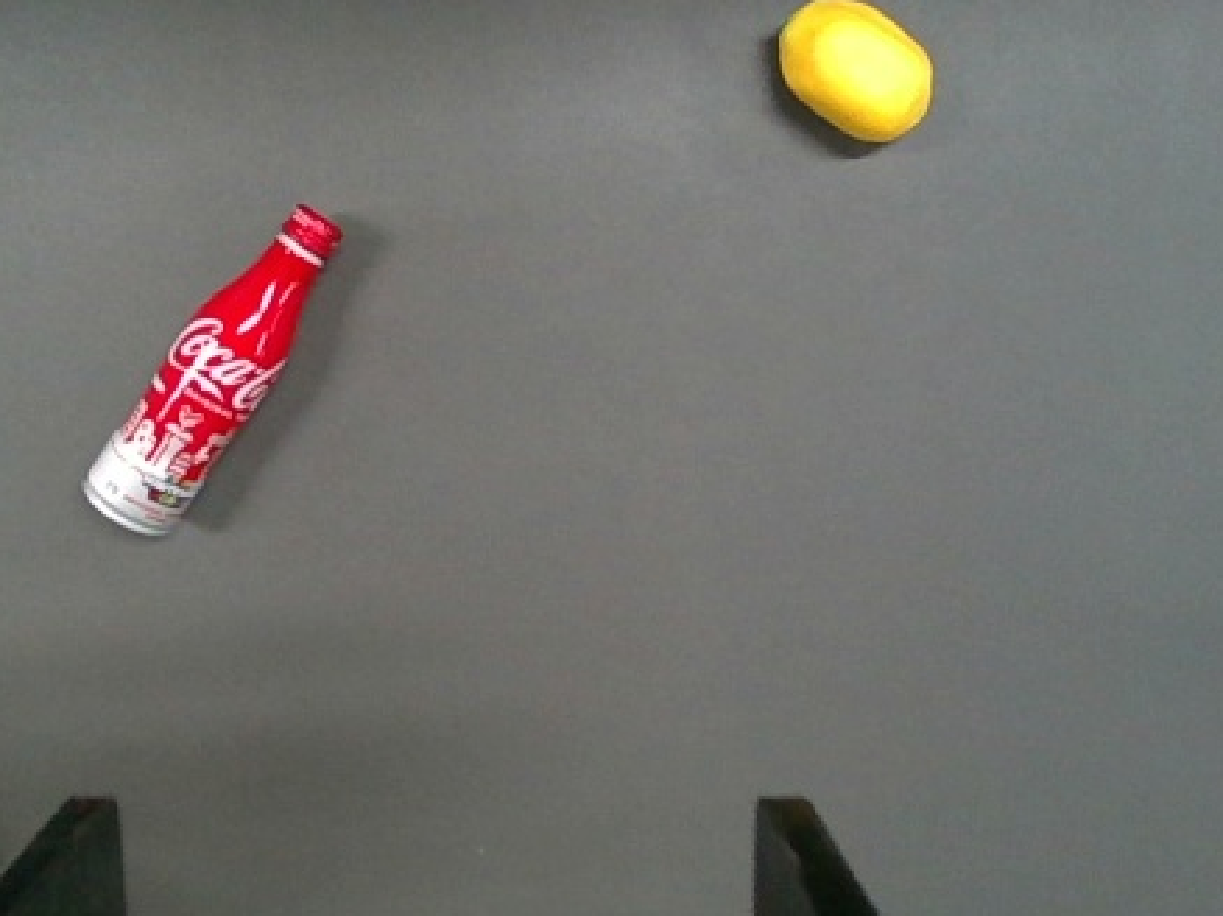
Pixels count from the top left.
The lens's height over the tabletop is 58.2 centimeters.
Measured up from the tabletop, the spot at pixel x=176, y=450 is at 4.3 centimeters.
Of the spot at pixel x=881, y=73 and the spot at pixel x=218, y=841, the spot at pixel x=881, y=73 is higher.
